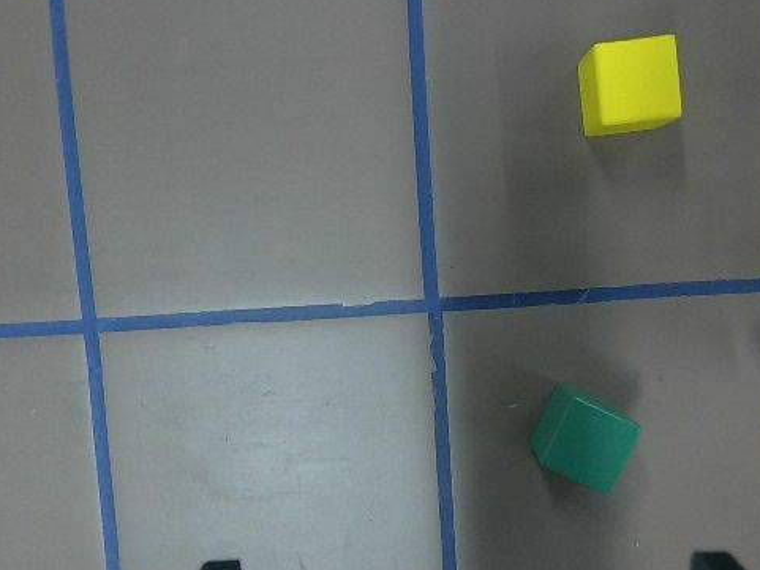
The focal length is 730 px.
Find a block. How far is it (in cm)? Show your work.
Location: (629, 78)
Edges: (581, 90), (678, 80)
Size in pixels = √((678 - 581)² + (90 - 80)²) = 98 px
True size ≈ 5.9 cm
Distance from the camera = focal length · true size / size in pixels = 730 · 5.9 / 98 = 43.9 cm
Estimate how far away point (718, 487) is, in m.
0.515
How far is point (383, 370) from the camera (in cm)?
51.0
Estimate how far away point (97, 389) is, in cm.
51.4
